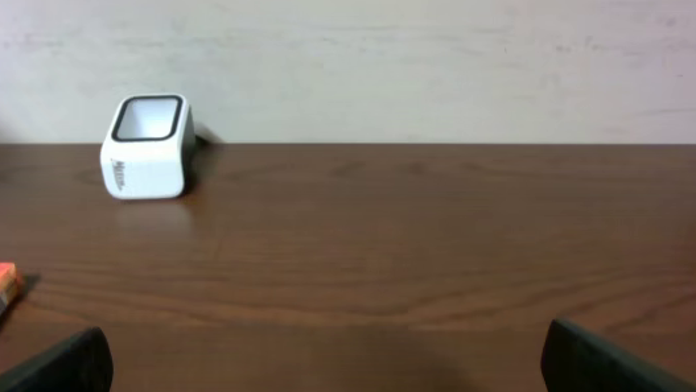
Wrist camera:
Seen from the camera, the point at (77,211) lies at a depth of 444 mm.
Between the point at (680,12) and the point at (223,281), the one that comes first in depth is the point at (223,281).
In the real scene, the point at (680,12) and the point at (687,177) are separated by 200 mm, point to point.
